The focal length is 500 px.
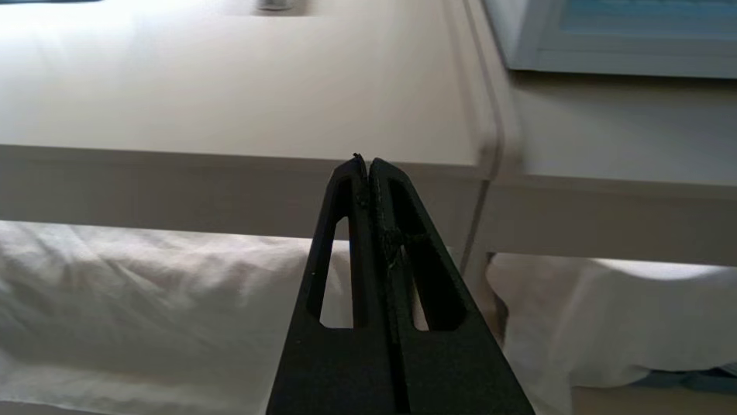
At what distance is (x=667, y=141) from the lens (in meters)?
0.42

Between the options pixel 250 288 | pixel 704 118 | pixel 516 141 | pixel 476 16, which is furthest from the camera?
pixel 250 288

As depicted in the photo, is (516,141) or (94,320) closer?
(516,141)

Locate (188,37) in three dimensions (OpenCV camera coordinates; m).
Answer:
(-0.196, -0.185, 0.531)

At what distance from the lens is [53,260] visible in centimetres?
71.1

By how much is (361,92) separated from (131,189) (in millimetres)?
220

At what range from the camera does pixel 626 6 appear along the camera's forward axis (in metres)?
0.48

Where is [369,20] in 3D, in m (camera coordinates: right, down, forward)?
(0.000, -0.212, 0.572)

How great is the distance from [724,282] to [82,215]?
0.75 metres

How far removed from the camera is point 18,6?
0.58 metres

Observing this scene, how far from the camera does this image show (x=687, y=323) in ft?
2.29

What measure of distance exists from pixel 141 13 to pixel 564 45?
18.27 inches

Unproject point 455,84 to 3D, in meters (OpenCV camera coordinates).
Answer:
(0.079, -0.114, 0.473)

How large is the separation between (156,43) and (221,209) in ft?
0.73

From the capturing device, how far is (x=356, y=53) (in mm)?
514

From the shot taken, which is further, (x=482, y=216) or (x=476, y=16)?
(x=476, y=16)

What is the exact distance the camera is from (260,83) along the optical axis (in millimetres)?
467

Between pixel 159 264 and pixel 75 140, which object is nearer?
pixel 75 140

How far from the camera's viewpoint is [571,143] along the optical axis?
418mm

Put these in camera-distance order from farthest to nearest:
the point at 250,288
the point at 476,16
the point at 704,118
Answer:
the point at 250,288, the point at 476,16, the point at 704,118

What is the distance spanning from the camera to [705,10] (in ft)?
1.58

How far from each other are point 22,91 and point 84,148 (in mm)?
126

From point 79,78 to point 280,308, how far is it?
384mm
